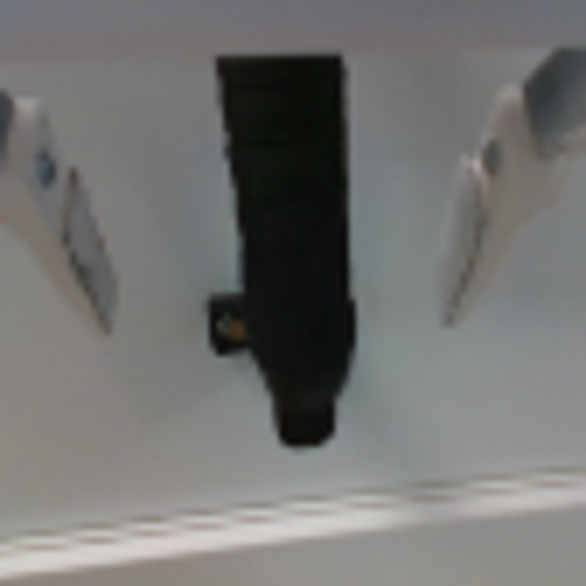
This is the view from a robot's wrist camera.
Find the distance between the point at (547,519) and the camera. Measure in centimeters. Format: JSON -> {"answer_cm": 34.7}
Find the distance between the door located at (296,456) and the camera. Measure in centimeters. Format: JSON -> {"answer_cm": 32.9}
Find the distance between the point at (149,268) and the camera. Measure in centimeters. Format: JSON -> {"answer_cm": 27.7}
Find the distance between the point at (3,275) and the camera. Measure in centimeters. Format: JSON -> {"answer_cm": 27.2}
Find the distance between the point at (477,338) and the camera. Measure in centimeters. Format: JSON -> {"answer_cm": 31.1}
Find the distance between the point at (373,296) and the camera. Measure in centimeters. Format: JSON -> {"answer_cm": 29.5}
